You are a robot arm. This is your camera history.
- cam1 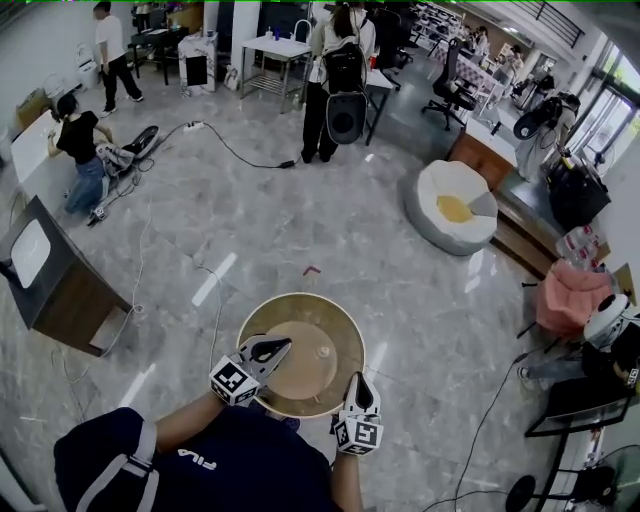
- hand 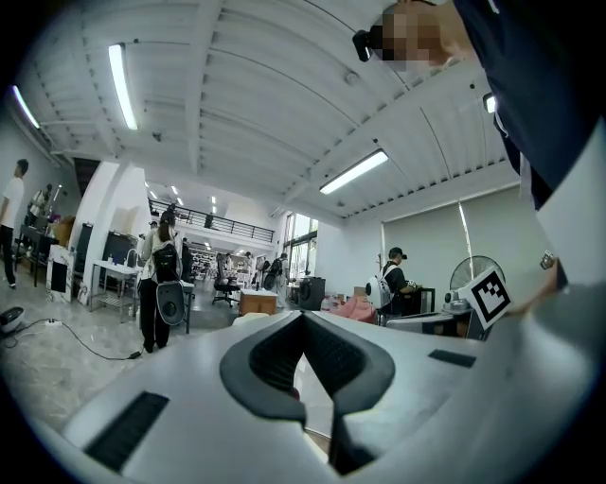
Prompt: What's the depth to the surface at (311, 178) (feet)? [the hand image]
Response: about 7.7 feet

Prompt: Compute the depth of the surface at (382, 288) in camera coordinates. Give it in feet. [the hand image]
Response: about 5.5 feet

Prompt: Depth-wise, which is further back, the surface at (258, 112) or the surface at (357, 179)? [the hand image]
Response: the surface at (357, 179)

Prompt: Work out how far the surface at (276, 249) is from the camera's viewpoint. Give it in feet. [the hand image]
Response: about 16.6 feet

